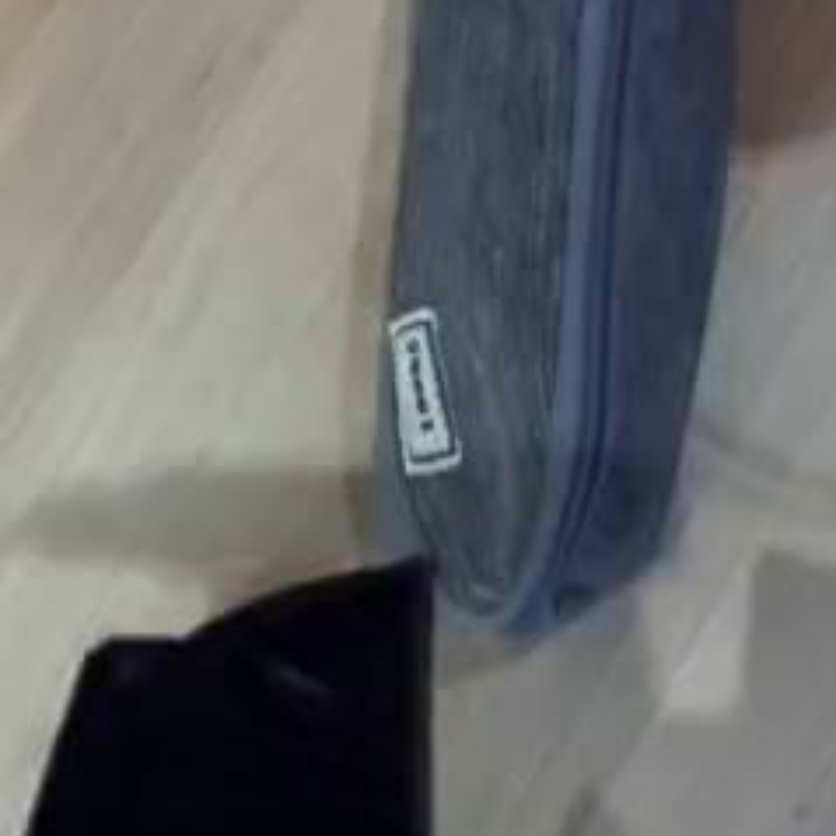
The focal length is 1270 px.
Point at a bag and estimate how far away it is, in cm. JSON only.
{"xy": [554, 201], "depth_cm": 25.6}
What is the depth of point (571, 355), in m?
0.258
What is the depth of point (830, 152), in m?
0.359
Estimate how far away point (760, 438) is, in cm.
35.0
